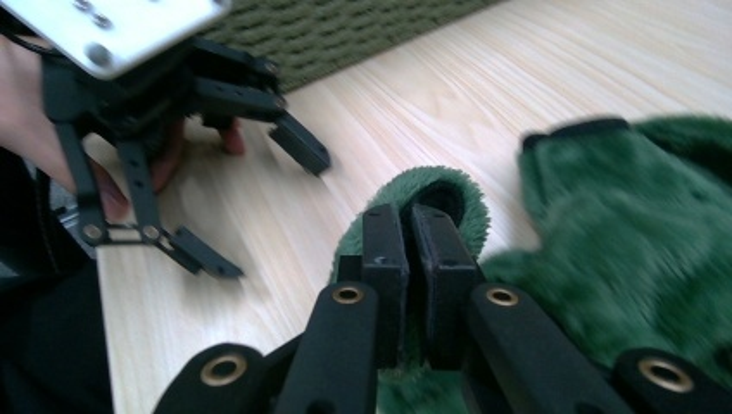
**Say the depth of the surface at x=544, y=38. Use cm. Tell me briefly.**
Somewhere near 29.9cm.

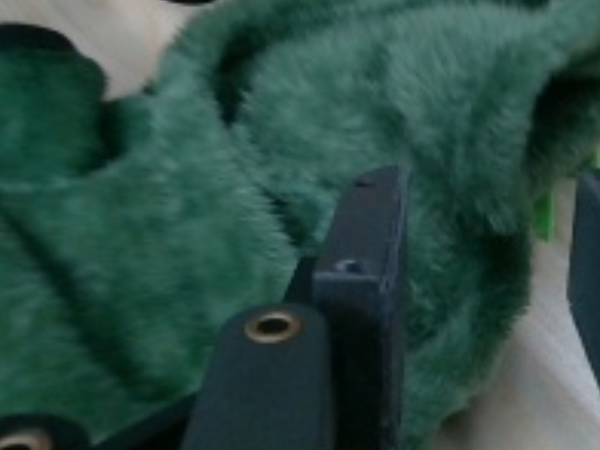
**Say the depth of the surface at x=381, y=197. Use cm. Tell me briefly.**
Somewhere near 8.0cm.

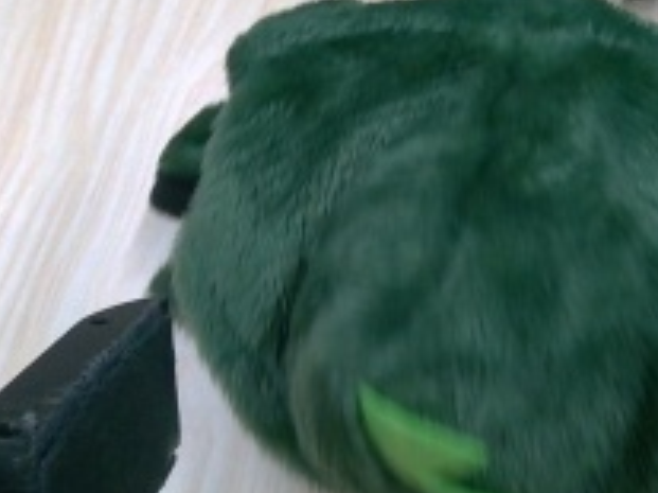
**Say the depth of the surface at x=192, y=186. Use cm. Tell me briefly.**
Somewhere near 19.8cm.

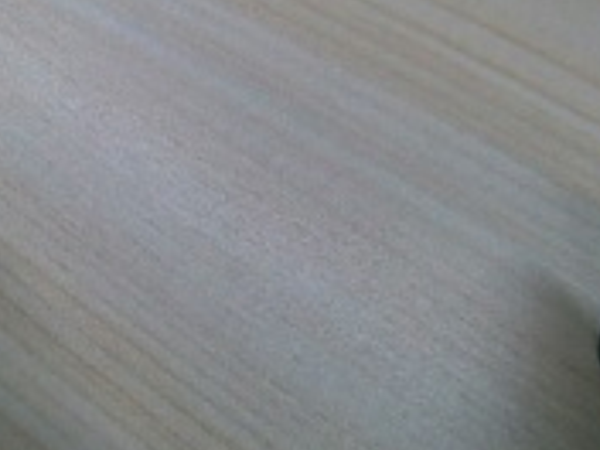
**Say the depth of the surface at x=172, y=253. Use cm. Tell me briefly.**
Somewhere near 10.3cm.

